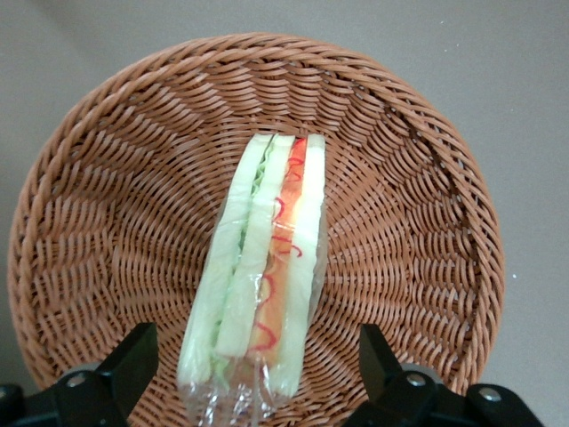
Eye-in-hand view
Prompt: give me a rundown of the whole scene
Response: A round brown wicker basket sits on a plain grey surface, seen from above. Inside it is a sandwich in clear plastic wrap, with white bread, something green and an orange-red filling with red sauce. Two black gripper fingers show at the bottom corners of the frame.

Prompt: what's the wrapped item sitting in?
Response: It's sitting in a round woven basket.

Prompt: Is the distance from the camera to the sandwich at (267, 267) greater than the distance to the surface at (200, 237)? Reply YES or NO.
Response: NO.

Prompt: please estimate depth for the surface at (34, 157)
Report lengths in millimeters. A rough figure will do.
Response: 242

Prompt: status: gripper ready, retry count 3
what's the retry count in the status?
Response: The retry count is 3.

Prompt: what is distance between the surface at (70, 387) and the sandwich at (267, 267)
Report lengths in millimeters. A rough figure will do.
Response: 81

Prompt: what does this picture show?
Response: A plastic-wrapped sandwich in a woven basket on a grey surface, with a black gripper reaching in from the bottom edge.

